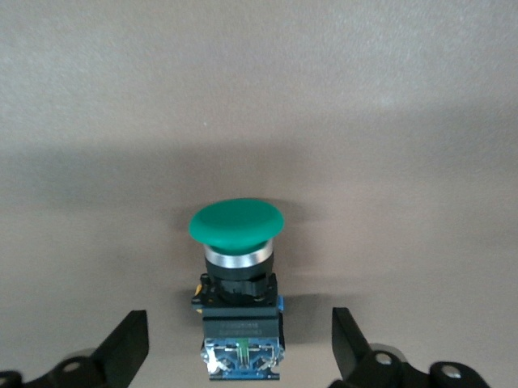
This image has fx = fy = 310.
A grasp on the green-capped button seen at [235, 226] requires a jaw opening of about 3.8 centimetres.
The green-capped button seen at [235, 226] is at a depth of 12.4 centimetres.
